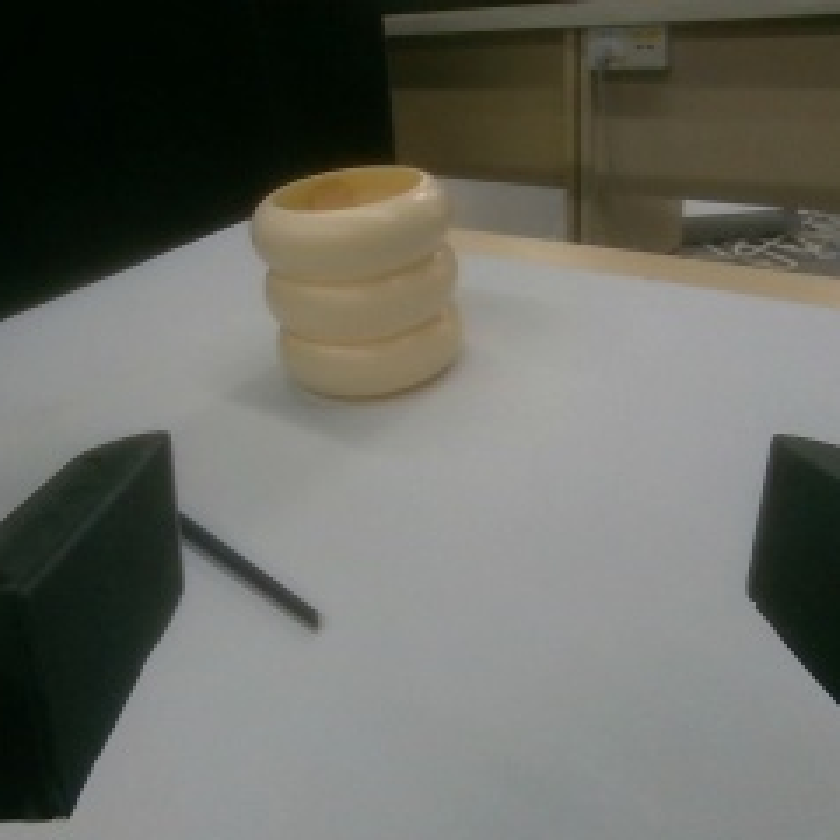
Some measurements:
Measure the width of the cream holder near column 351, row 225 from the image. Answer in cm.
9.6 cm

Along the viewing direction, how far away is the cream holder near column 351, row 225? Answer in cm.
34.7 cm

